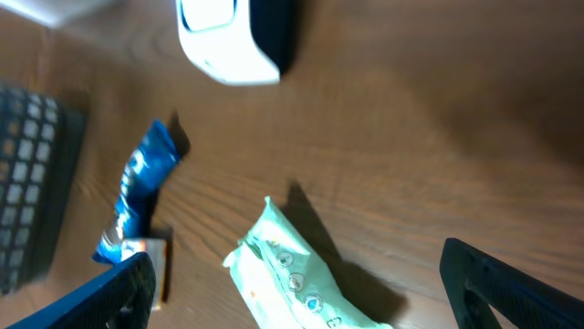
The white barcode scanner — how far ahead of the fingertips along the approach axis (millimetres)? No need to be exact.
171mm
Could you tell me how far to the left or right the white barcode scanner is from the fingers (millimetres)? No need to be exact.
left: 41mm
